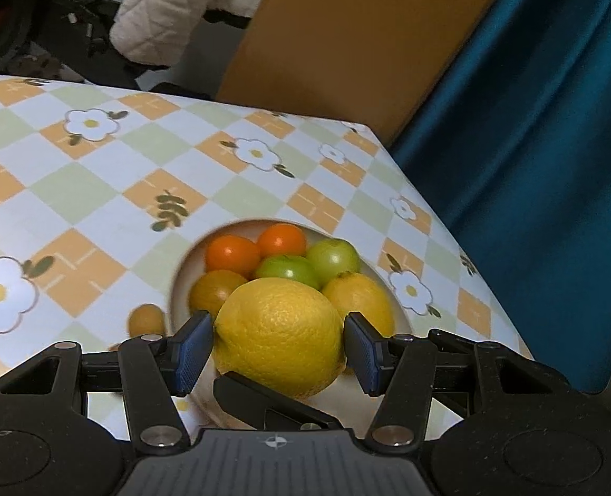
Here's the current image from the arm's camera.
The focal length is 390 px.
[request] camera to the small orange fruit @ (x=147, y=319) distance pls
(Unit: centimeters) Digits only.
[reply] 21.4
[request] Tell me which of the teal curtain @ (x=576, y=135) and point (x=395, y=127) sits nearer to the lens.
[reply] teal curtain @ (x=576, y=135)
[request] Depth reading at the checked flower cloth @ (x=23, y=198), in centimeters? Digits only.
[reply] 23.9
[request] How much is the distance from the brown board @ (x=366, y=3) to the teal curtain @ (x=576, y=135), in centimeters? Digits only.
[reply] 36.6
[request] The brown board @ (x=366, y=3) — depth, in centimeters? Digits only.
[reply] 50.7
